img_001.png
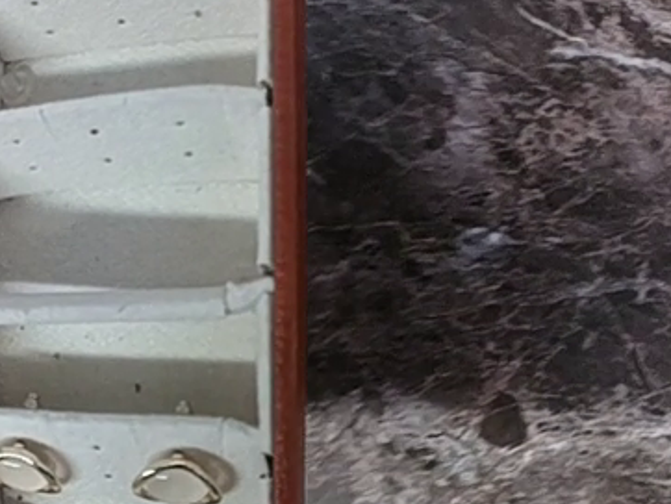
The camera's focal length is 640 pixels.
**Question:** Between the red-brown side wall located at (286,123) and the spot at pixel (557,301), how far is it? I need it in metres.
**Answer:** Straight line: 0.134 m.

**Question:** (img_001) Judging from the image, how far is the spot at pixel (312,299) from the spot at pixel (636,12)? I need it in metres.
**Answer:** About 0.151 m.

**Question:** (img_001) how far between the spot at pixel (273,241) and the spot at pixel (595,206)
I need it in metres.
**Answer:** Around 0.144 m.

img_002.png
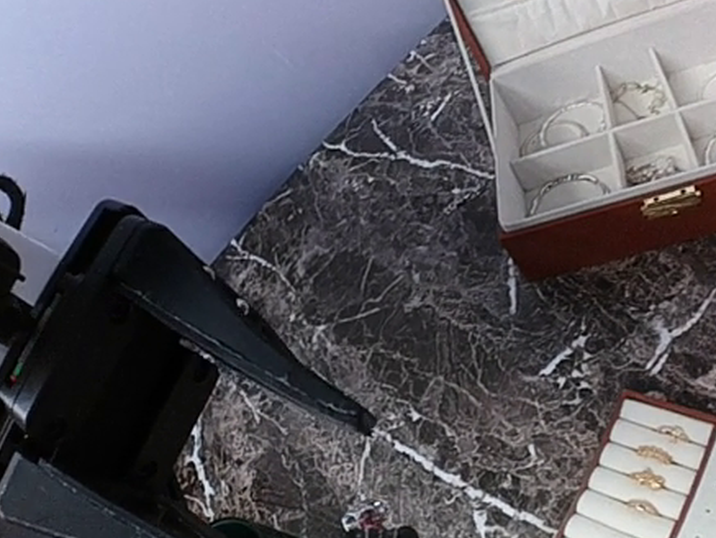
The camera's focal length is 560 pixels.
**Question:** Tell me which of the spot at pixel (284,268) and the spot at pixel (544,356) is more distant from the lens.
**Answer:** It's the spot at pixel (284,268).

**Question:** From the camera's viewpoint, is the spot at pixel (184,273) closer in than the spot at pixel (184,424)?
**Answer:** Yep

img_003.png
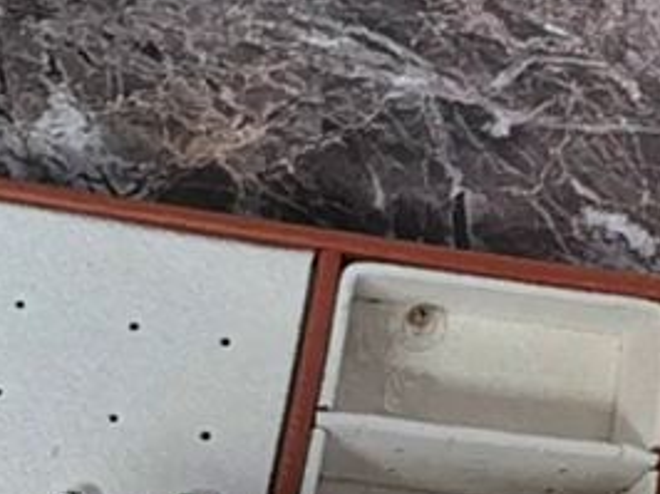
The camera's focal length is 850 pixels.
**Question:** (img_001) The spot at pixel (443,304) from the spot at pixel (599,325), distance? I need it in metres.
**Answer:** I get 0.052 m.

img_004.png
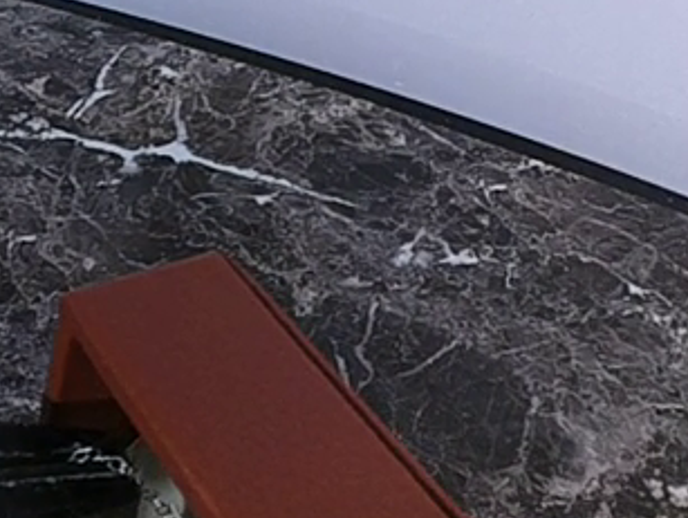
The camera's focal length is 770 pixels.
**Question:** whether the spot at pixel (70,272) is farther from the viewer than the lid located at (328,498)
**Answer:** Yep

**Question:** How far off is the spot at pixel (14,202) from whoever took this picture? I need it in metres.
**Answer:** 0.372 m.

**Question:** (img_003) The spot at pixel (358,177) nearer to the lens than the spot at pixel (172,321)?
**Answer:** Nope

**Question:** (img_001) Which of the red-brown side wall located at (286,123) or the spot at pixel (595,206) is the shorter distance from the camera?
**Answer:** Closer: the red-brown side wall located at (286,123)

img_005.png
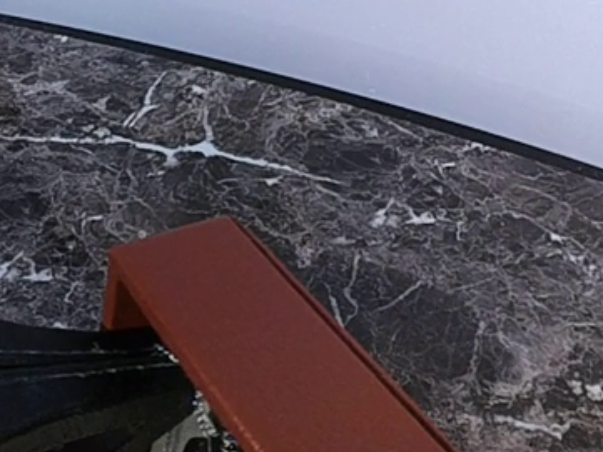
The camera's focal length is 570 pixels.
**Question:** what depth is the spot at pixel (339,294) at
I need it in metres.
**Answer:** 0.340 m from the camera.

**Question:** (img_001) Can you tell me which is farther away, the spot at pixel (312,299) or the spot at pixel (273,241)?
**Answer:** The spot at pixel (312,299) is deeper.

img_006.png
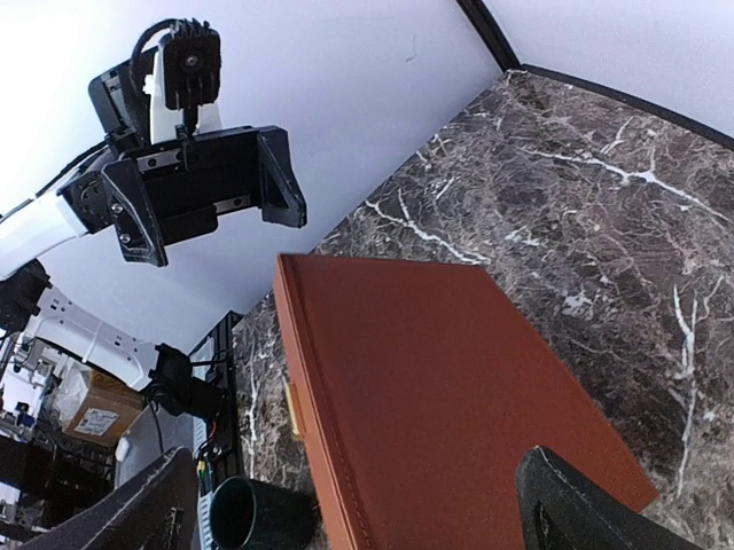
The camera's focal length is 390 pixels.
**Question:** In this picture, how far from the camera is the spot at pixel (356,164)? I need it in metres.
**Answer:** The depth is 0.669 m.

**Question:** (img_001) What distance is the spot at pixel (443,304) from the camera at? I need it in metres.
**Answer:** That's 0.187 m.

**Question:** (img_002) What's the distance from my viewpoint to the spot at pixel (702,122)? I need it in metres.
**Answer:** Roughly 0.346 m from the viewpoint.

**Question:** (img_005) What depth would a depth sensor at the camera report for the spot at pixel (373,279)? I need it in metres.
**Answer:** Around 0.347 m.

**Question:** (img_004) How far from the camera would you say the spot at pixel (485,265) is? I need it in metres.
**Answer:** Its depth is about 0.382 m.

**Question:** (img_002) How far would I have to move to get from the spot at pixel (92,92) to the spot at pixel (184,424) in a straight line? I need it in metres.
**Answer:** Estimated: 0.502 m.

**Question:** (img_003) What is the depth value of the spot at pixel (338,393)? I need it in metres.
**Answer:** I'd say 0.140 m.

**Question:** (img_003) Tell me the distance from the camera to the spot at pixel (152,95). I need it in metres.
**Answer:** Around 0.163 m.

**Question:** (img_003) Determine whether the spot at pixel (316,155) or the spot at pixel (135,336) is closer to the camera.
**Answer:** The spot at pixel (135,336), it seems.

